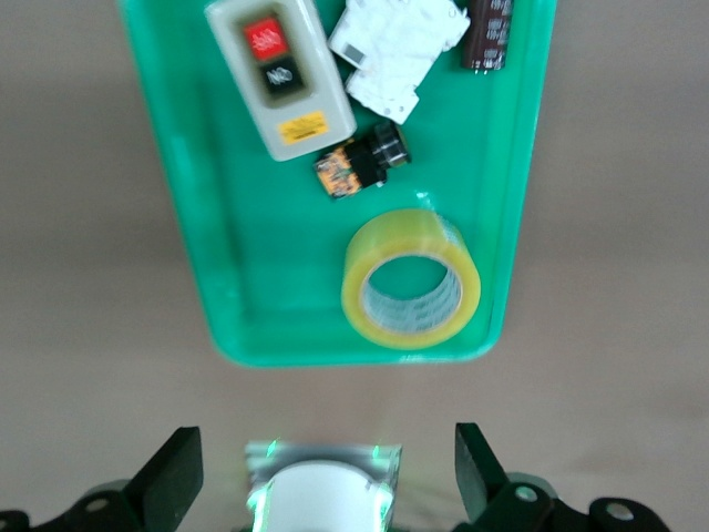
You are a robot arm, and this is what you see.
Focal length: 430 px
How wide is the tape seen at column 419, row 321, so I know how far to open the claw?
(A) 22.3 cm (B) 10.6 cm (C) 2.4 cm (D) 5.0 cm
B
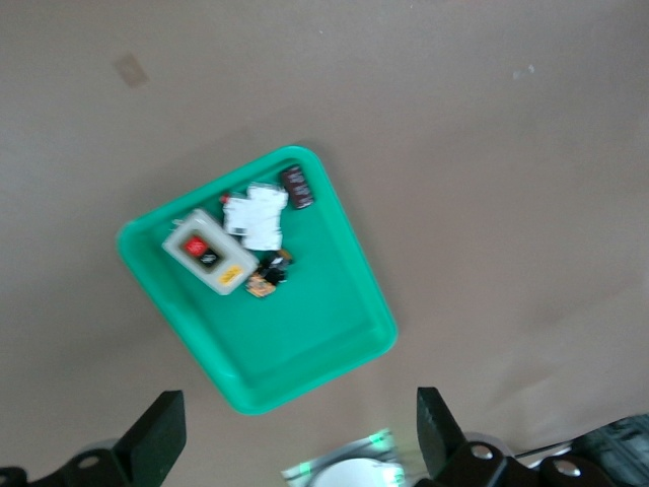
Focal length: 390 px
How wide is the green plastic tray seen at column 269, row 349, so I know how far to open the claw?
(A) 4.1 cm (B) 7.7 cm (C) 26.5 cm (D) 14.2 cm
C
